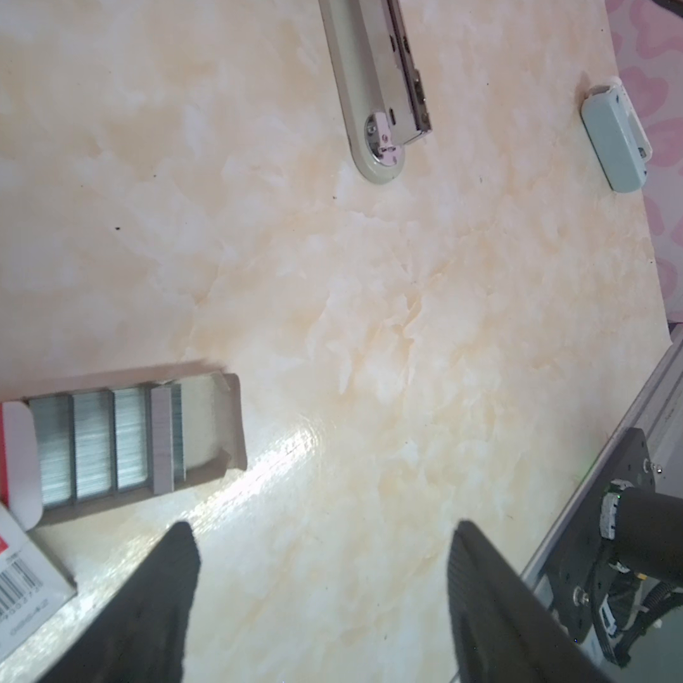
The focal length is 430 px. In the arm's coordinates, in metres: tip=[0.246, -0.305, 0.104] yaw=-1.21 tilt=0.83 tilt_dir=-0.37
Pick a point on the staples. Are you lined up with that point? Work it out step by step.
Staples: pixel (97, 443)
Going straight down, the gripper lands at: (179, 464)
Error right in the picture ≈ -0.029 m
Error up in the picture ≈ 0.011 m
Picture right, in the arm's axes = (cos(yaw), sin(yaw)) = (cos(-1.21), sin(-1.21)) = (0.353, -0.936)
Picture up, in the arm's axes = (-sin(yaw), cos(yaw)) = (0.936, 0.353)
Move = error right × picture right + error up × picture up = -0.029 × (0.353, -0.936) + 0.011 × (0.936, 0.353) = (0.000, 0.031) m
New position = tip + move = (0.246, -0.305) + (0.000, 0.031) = (0.246, -0.274) m
Distance to move = √(0.000² + 0.031²) = 0.031 m
Lined up (within 0.02 m)? 0.031 ≥ 0.02, so no
